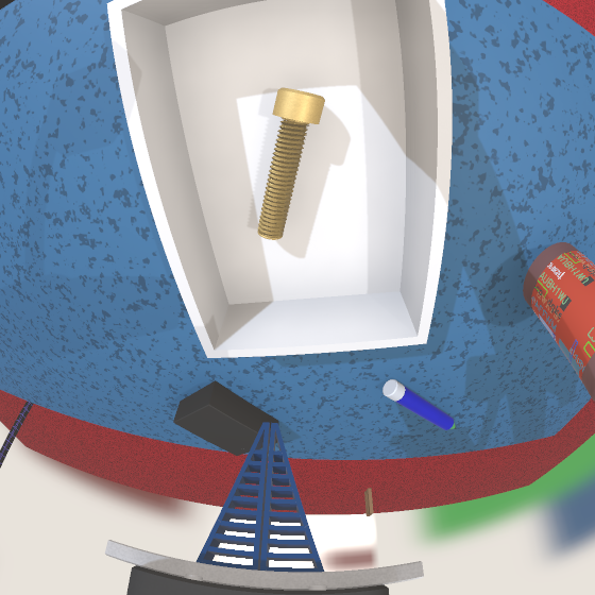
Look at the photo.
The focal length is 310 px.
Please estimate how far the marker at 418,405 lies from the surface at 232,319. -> Approx. 206 mm.
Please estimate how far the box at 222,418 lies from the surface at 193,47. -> Approx. 301 mm.
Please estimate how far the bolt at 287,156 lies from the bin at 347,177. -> Approx. 42 mm.
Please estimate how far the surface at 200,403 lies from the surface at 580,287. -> Approx. 341 mm.
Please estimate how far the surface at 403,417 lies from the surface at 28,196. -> Approx. 439 mm.
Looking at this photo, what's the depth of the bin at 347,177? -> Approx. 171 mm.
